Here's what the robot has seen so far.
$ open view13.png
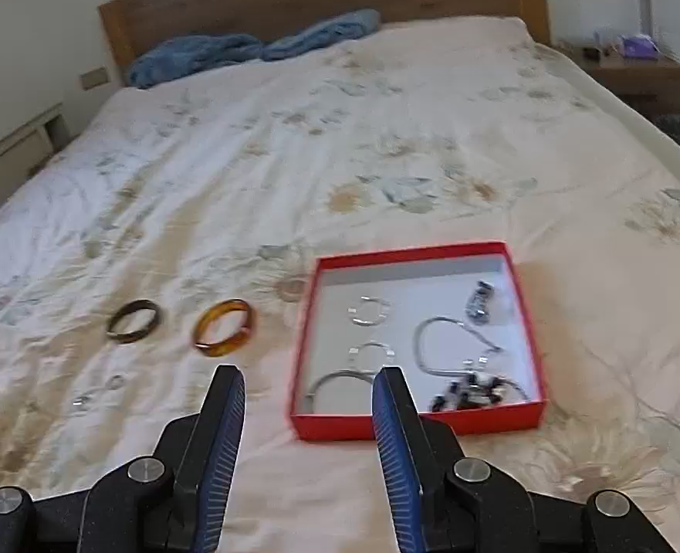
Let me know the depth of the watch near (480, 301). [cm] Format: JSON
{"estimate_cm": 47.7}
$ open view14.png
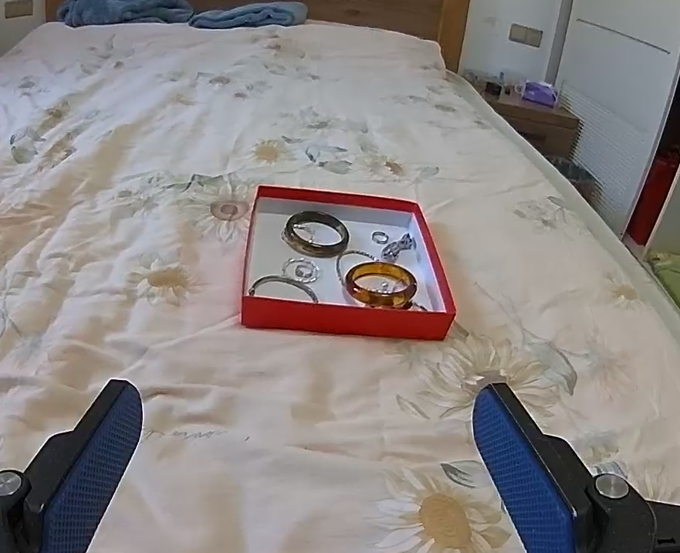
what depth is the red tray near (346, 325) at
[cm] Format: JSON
{"estimate_cm": 44.8}
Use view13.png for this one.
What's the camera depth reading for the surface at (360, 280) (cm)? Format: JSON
{"estimate_cm": 53.1}
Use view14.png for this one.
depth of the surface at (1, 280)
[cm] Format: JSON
{"estimate_cm": 44.0}
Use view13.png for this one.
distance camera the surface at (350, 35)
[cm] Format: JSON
{"estimate_cm": 141.0}
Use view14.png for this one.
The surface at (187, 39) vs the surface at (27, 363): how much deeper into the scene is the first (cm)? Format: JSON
{"estimate_cm": 99.1}
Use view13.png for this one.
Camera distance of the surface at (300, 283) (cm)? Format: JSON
{"estimate_cm": 56.0}
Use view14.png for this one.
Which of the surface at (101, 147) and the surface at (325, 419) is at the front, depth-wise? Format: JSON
{"estimate": "surface at (325, 419)"}
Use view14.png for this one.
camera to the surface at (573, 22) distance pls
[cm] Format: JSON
{"estimate_cm": 175.4}
